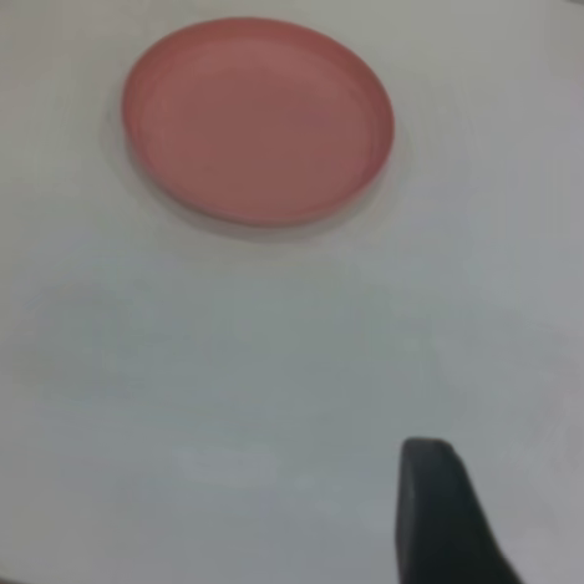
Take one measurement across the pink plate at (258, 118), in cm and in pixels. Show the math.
Actual size ≈ 20.2 cm
Edge pixels: (123, 102), (392, 141)
Apparent size = √((392 - 123)² + (141 - 102)²) = 272 px
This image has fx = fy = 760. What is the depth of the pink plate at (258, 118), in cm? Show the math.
Distance from the camera = focal length · actual size / apparent size = 760 · 20.2 / 272 = 56.4 cm
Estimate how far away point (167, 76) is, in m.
0.589
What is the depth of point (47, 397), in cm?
44.9
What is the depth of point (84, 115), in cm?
57.0
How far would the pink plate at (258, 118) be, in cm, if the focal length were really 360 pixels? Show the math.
Distance from the camera = focal length · actual size / apparent size = 360 · 20.2 / 272 = 26.7 cm
